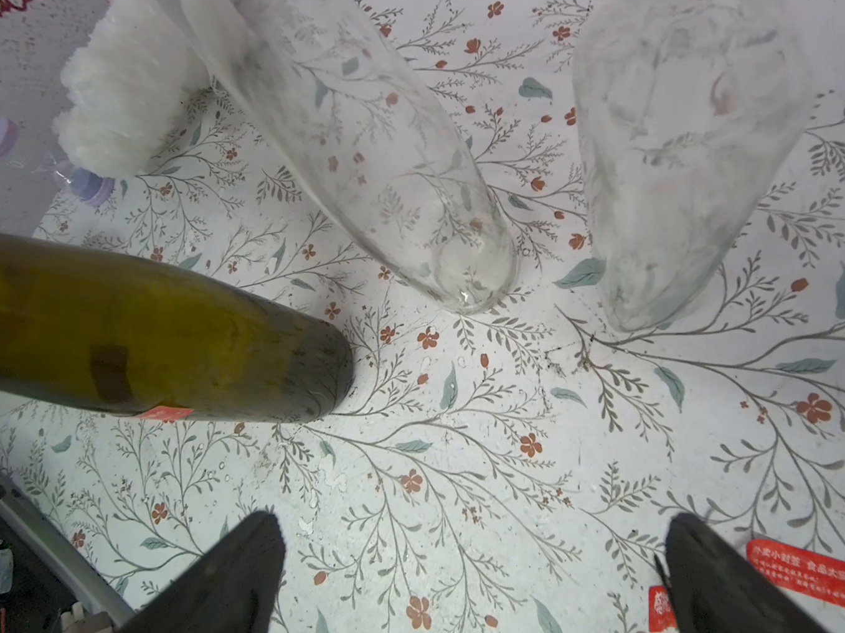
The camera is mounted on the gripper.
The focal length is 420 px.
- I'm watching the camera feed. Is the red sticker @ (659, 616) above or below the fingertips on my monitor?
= below
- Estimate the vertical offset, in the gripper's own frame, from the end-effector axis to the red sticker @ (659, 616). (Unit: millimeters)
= down by 163
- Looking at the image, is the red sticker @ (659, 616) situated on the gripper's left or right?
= right
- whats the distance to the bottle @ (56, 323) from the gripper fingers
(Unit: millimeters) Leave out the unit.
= 198
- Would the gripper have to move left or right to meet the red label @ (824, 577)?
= right
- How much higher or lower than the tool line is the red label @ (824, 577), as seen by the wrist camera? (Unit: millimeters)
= down by 131
